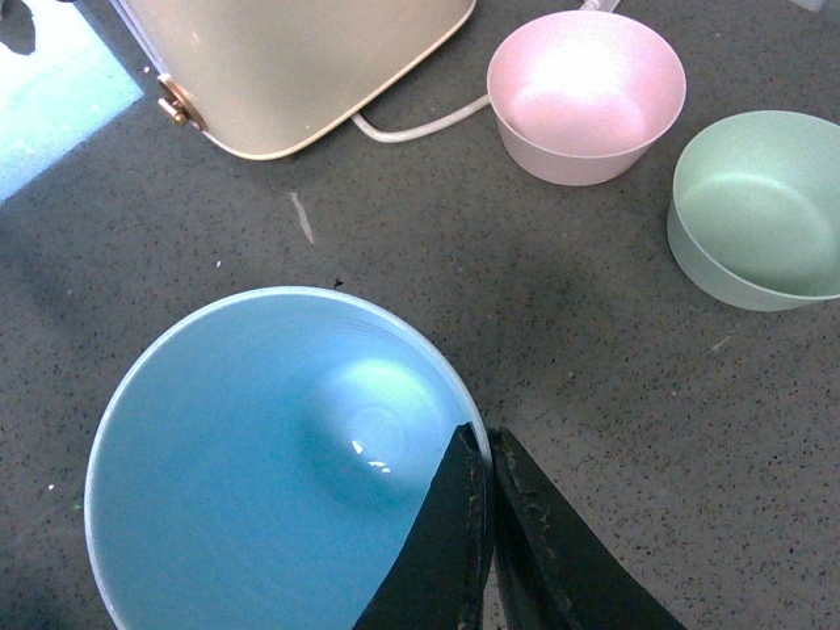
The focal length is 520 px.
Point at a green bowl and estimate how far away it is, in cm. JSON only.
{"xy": [755, 217], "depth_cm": 30.9}
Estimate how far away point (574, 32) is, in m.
0.34
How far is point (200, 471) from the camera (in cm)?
12.9
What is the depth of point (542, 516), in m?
0.07
